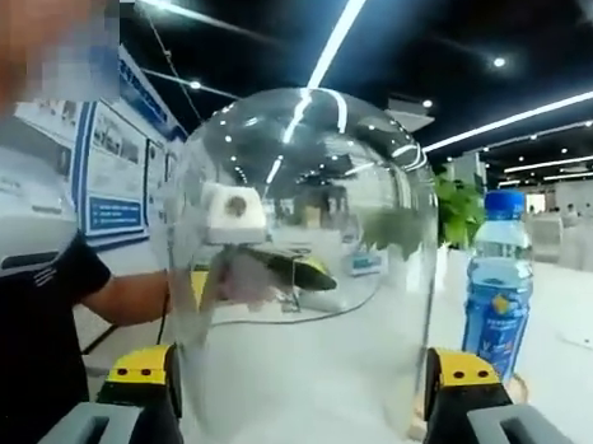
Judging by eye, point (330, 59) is 246cm from the camera.
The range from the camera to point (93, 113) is 149cm.
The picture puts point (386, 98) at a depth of 346cm.
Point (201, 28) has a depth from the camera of 216cm.
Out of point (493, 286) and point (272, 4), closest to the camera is point (493, 286).
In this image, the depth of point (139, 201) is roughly 259cm.
